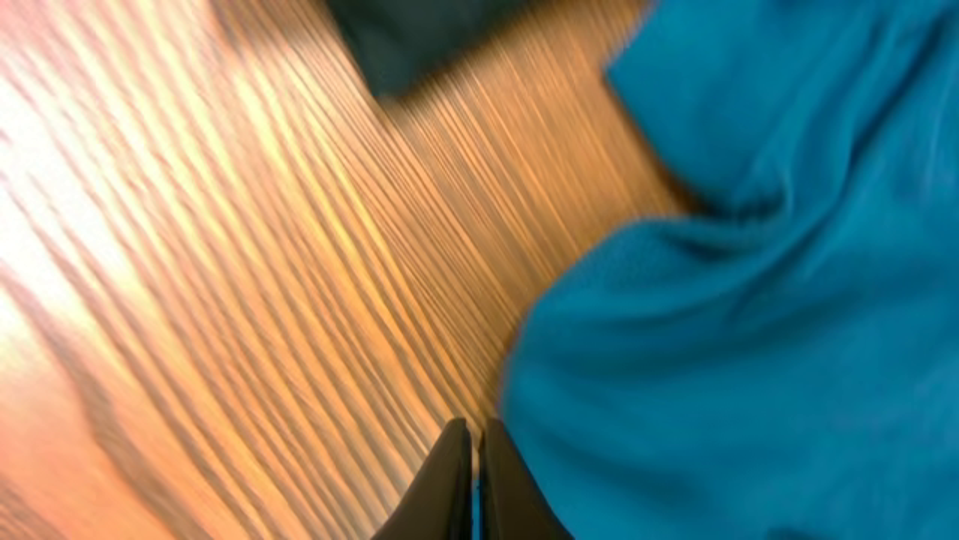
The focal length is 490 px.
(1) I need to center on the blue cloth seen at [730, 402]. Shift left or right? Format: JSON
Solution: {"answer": "right"}
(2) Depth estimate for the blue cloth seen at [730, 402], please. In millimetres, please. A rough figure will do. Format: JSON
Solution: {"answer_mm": 227}
